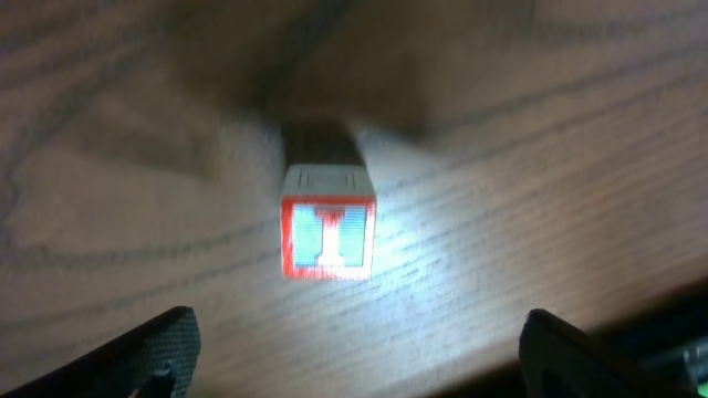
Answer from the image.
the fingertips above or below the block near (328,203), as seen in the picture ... below
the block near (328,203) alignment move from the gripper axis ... left 0.8 cm; up 2.3 cm
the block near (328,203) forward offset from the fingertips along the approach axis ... 2.6 cm
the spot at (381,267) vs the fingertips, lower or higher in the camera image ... higher
